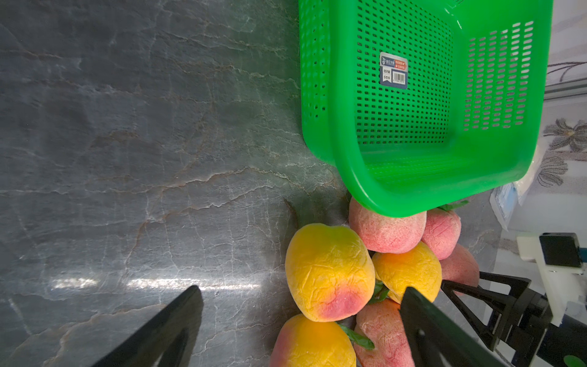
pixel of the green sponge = Green sponge not visible
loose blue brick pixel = Not visible
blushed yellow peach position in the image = (x=330, y=270)
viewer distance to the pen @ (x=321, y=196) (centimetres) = Not in frame
